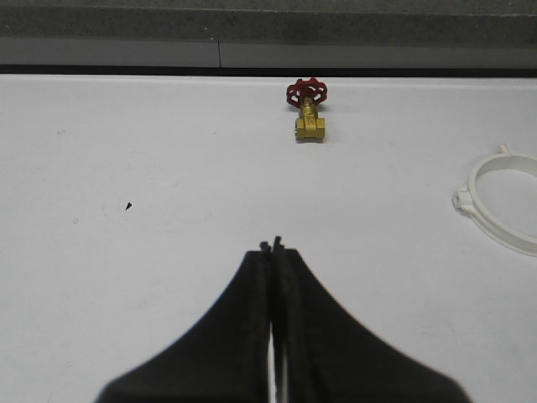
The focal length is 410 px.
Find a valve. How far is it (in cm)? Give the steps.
Location: (304, 94)
Edges: (306, 81), (306, 140)
Span in the image = 140 - 81 = 59 px
Real span ≈ 7.1 cm
Distance from the camera = focal length * real span / span in the image = 410 * 7.1 / 59 = 49.3 cm
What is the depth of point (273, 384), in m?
0.23
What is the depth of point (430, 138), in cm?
50.0
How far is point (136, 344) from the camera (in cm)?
33.3
